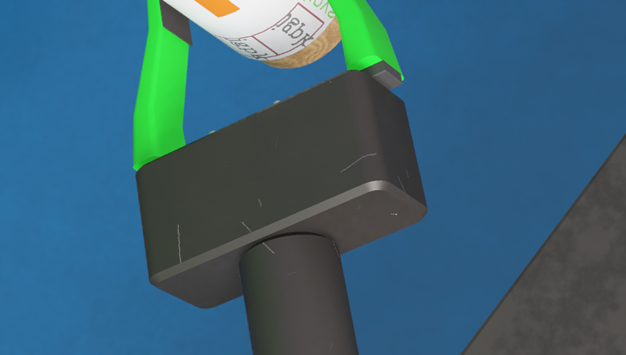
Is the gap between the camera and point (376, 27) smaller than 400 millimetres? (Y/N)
N
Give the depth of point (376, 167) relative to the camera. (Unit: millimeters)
723
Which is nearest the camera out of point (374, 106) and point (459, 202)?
point (374, 106)
